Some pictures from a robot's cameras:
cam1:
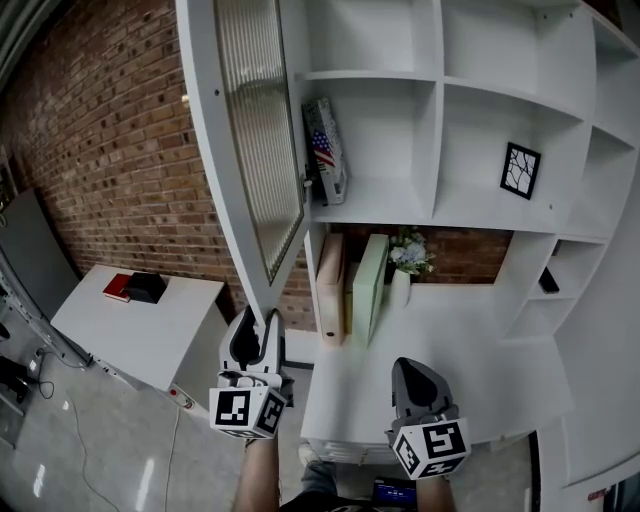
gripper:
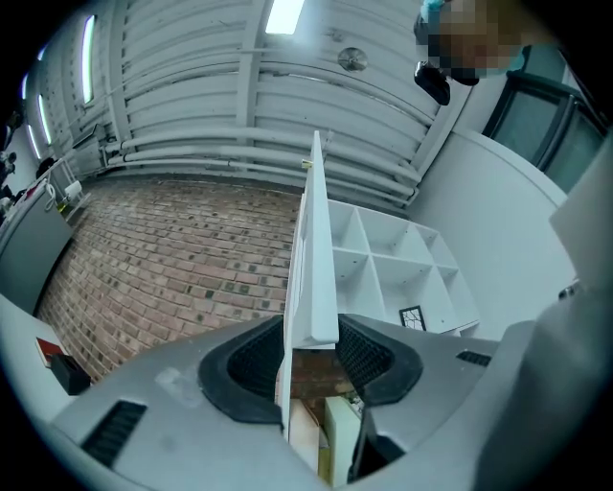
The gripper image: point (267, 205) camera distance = 105.4 cm
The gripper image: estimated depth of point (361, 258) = 55.2 cm
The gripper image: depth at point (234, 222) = 88.0 cm
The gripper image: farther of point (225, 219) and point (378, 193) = Point (378, 193)
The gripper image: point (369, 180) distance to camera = 120.0 cm
